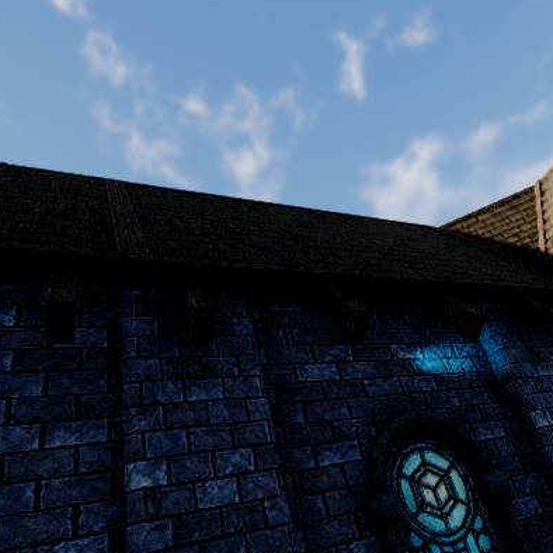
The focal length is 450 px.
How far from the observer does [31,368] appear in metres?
3.32

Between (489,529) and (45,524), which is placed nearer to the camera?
(45,524)

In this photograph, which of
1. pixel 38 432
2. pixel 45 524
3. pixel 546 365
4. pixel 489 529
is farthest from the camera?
pixel 546 365

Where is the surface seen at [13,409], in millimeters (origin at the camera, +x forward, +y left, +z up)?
(3114, 1701, -888)

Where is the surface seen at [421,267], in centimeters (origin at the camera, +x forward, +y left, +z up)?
(520, -174, 9)

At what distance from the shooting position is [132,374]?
10.8 ft

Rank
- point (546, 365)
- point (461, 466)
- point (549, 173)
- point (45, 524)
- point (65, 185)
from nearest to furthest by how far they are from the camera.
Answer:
point (45, 524)
point (461, 466)
point (546, 365)
point (65, 185)
point (549, 173)

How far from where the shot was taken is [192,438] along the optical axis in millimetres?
3109

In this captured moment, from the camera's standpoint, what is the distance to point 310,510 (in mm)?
3225

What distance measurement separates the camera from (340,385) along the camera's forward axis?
4.02 meters

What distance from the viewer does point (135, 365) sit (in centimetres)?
333

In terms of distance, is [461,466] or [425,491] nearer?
[425,491]

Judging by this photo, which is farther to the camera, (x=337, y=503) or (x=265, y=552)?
(x=337, y=503)

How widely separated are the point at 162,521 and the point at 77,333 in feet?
5.16

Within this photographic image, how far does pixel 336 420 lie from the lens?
3773 mm

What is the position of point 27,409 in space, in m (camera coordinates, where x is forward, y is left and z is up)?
(3.14, 1.63, -0.90)

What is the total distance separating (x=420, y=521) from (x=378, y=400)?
1.07 meters

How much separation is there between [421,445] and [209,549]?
2127 mm

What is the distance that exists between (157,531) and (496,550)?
2.82 meters

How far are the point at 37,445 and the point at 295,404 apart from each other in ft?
6.05

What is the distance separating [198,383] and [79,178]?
427cm

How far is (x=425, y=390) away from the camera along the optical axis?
429 cm

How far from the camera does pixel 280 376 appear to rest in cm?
388
